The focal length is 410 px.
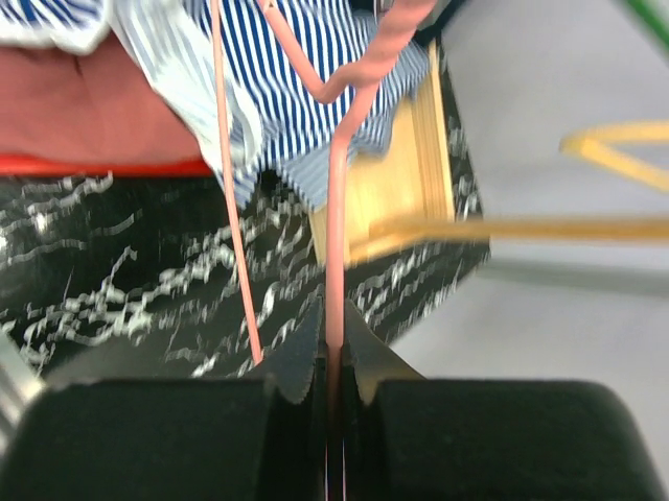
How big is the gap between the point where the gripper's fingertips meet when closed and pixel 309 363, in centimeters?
6.4

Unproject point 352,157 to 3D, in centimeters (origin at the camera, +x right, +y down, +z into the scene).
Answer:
(1.8, -12.6, 52.5)

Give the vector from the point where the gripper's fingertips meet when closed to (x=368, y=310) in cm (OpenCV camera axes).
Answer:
(4.6, 6.4, 46.5)

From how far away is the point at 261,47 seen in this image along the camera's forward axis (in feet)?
1.21

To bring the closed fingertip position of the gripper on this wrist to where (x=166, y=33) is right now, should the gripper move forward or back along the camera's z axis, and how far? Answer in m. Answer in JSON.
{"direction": "forward", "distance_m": 0.132}

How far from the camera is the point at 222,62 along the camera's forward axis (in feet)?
1.06

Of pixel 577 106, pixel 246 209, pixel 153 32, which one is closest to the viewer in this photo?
pixel 153 32

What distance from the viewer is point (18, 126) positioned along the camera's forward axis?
27.9cm

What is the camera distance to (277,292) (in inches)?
20.33

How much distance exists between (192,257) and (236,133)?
15.9 centimetres

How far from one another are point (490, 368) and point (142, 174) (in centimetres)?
50.3

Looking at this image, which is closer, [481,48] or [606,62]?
[606,62]

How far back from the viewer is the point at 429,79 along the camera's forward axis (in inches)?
23.50

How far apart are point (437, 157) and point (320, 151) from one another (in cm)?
23.8

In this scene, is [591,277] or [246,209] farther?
[591,277]

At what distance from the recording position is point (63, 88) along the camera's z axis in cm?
29.4

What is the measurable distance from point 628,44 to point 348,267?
45.7 centimetres

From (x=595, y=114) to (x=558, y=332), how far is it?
1.033 ft

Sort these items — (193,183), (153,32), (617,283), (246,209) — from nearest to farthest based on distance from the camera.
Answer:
(153,32) → (193,183) → (246,209) → (617,283)

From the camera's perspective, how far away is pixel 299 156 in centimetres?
45.8

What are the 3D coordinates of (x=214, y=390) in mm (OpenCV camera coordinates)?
(-10, 11, 33)

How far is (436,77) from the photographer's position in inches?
23.61

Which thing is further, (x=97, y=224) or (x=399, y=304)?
(x=399, y=304)

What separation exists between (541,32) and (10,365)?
0.74 metres

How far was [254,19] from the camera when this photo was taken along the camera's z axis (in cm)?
34.8

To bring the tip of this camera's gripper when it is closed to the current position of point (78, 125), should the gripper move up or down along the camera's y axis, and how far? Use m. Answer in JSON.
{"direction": "up", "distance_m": 0.114}

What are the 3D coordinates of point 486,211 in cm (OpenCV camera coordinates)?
(28.3, -8.4, 78.1)
